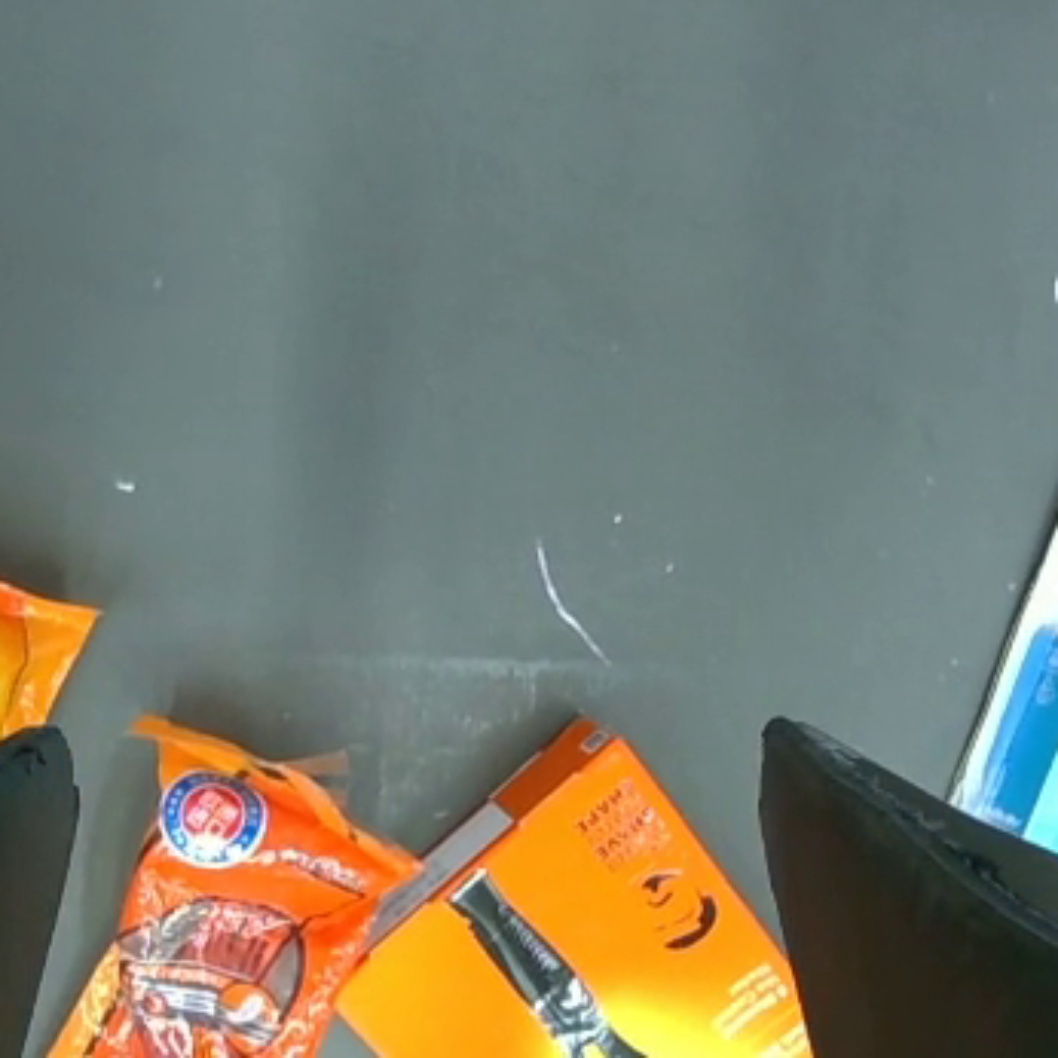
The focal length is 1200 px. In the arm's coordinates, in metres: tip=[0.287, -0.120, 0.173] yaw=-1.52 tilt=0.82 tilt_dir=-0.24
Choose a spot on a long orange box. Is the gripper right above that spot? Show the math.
Long orange box: at (582, 998)
Going straight down, the gripper lands at: (234, 624)
Offset right in the image ≈ 0.088 m
Offset up in the image ≈ -0.101 m
Image right, in the arm's axes = (cos(yaw), sin(yaw)) = (cos(-1.52), sin(-1.52)) = (0.051, -0.999)
Image up, in the arm's axes = (-sin(yaw), cos(yaw)) = (0.999, 0.051)
Move = offset right * image right + offset up * image up = 0.088 * (0.051, -0.999) + (-0.101) * (0.999, 0.051) = (-0.096, -0.093) m
Goal = tip + move = (0.287, -0.120) + (-0.096, -0.093) = (0.191, -0.213) m
Length of the move = sqrt((-0.096)^2 + (-0.093)^2) = 0.134 m
Lined up (within 0.02 m)? 0.134 >= 0.02, so no
